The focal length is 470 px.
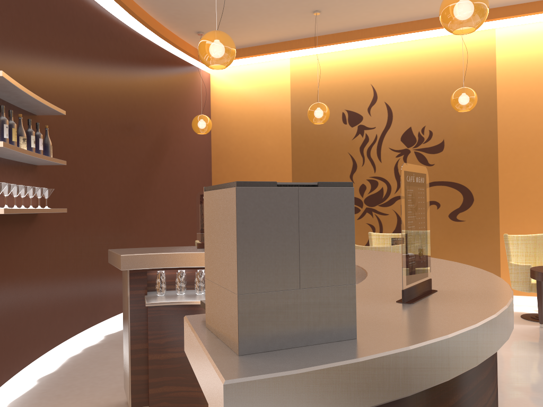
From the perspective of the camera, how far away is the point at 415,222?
147 centimetres

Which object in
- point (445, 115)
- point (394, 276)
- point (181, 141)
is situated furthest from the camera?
point (181, 141)

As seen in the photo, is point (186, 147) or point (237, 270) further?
point (186, 147)

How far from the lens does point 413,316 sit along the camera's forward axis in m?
1.21

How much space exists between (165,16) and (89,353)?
4391mm

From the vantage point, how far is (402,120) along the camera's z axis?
715 cm

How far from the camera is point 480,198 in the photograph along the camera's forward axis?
22.1 ft

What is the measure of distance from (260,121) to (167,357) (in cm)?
568

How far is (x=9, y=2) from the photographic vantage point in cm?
372

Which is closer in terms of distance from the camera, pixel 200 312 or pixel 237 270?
pixel 237 270

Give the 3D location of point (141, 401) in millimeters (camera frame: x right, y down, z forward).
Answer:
(-857, 1307, 3095)

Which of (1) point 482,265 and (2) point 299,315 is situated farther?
(1) point 482,265

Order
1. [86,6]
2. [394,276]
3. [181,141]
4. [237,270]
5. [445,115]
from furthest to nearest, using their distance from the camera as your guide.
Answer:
1. [181,141]
2. [445,115]
3. [86,6]
4. [394,276]
5. [237,270]

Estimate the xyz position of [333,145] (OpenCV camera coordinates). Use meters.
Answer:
(1.00, -0.93, 7.55)

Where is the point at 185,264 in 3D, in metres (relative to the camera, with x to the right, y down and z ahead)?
(-0.57, 0.40, 3.11)

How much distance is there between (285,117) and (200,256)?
513 cm

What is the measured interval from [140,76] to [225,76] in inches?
85.7

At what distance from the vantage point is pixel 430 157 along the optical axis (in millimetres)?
6994

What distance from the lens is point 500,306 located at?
1.31 meters

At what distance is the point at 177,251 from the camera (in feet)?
10.5

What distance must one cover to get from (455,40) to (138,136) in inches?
187

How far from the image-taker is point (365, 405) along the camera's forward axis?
0.89m

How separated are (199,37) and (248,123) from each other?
1.65m
